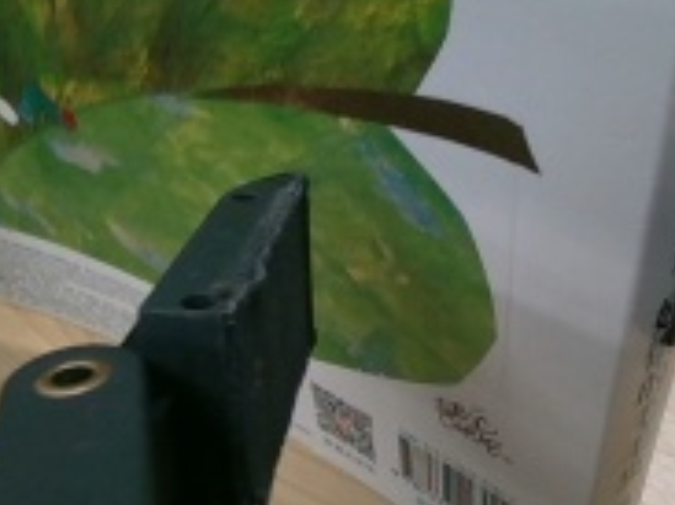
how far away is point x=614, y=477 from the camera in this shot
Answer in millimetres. 95 millimetres.
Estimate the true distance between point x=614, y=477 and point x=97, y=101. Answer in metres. 0.091 metres.
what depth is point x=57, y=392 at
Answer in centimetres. 6.6 centimetres.
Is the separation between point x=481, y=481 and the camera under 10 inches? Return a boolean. True
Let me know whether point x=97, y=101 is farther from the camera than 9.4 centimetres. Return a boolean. True
